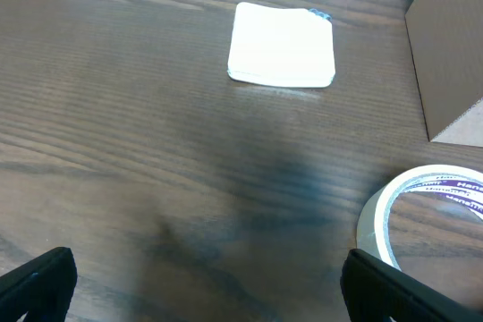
**Suppose another picture is butted against this photo's left edge. Is the box located at (447,22) nearer that shared border than the opposite edge?**
No.

**With x increasing rightward, is the step dx from the white tape roll located at (459,183) to the image centre positive?**
No.

**Which thirds line could the box located at (447,22) reach without crossing the centre of the frame: right or left?**
Right.

